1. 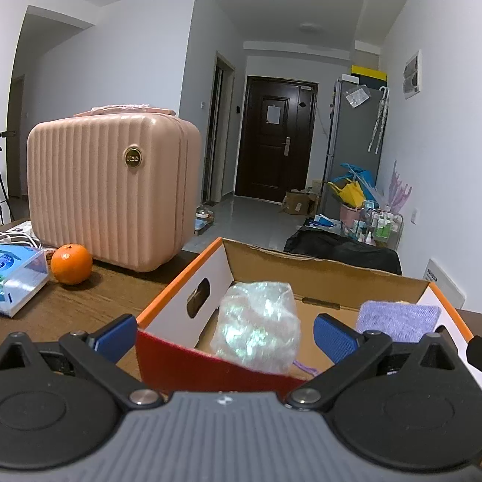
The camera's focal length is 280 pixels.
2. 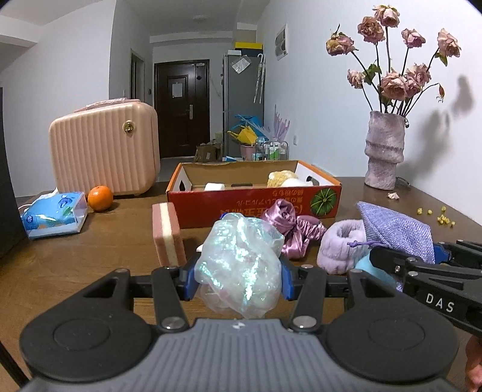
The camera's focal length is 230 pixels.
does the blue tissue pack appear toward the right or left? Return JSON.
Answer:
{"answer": "left"}
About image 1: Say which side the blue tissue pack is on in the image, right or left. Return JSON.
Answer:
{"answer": "left"}
